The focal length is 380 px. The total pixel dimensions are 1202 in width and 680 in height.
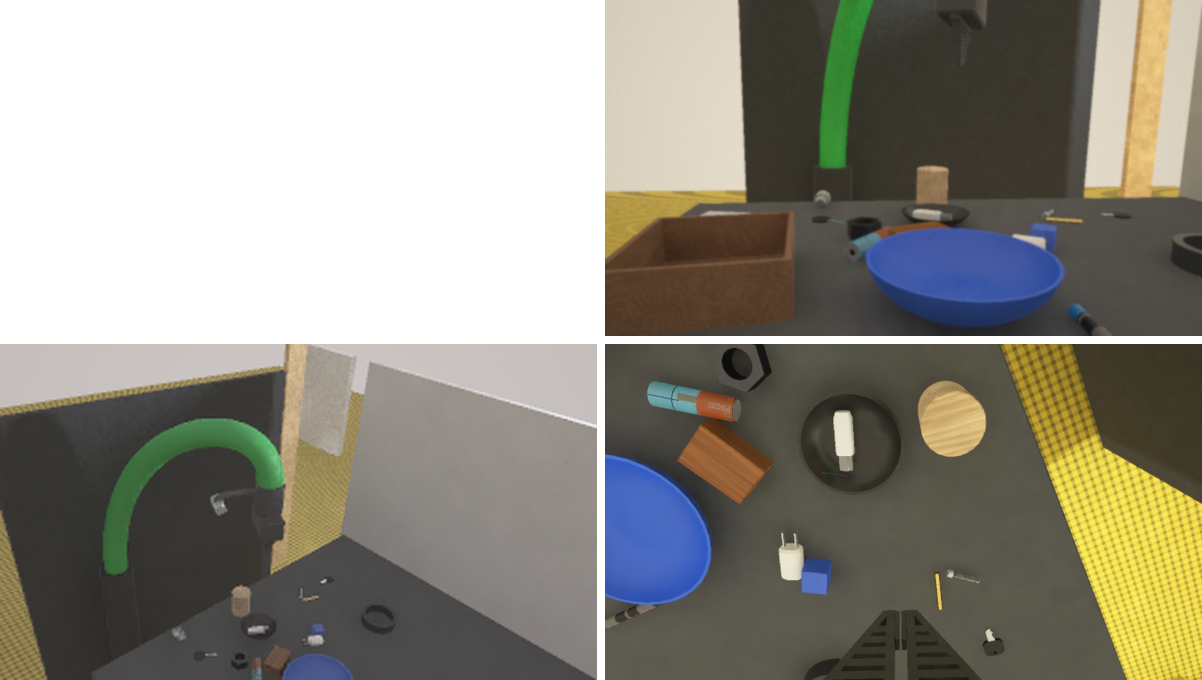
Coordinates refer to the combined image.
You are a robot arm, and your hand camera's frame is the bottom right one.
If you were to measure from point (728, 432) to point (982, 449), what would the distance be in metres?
0.234

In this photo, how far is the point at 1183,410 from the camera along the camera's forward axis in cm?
74.2

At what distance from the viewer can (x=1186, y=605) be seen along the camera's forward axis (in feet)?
5.016

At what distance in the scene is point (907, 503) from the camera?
1.253 feet

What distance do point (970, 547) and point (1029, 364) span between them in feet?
3.046

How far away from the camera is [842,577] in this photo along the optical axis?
16.57 inches

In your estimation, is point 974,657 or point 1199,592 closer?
point 974,657

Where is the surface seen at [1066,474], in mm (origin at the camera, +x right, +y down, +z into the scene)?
(556, -129, 1286)

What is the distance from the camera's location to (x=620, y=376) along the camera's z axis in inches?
12.94

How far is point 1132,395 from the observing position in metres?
0.909

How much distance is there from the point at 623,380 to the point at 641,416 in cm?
3.2

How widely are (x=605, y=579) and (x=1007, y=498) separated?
41.9 centimetres

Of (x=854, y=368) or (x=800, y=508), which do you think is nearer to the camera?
(x=854, y=368)

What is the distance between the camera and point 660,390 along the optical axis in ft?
1.036

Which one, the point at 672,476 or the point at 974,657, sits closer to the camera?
the point at 672,476

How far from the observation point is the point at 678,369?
0.327 m

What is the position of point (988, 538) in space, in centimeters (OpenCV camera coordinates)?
(9.1, 2.8, 39.9)
